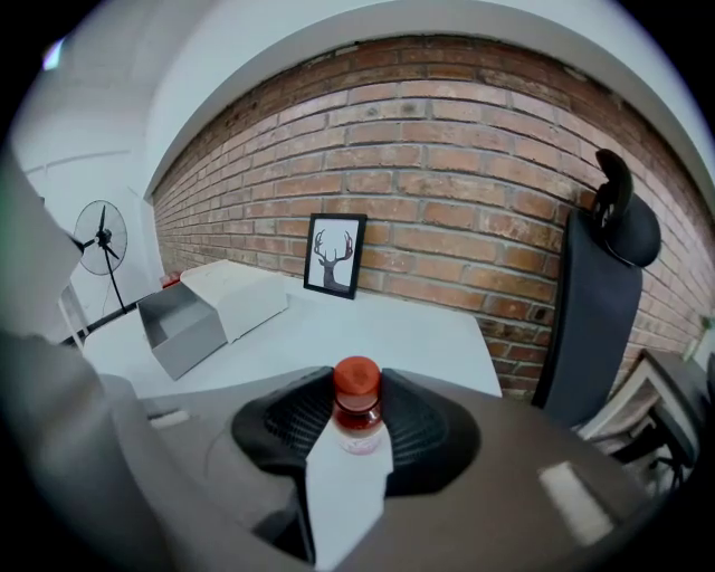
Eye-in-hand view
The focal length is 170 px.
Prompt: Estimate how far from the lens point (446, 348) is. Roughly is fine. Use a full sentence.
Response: In camera coordinates, point (446, 348) has a depth of 26 cm.

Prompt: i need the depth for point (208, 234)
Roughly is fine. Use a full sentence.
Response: Point (208, 234) sits 69 cm from the camera.

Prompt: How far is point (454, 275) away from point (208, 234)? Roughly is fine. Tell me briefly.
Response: Straight-line distance, point (454, 275) to point (208, 234): 109 cm.

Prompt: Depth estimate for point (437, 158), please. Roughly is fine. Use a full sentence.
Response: Point (437, 158) is at a depth of 28 cm.

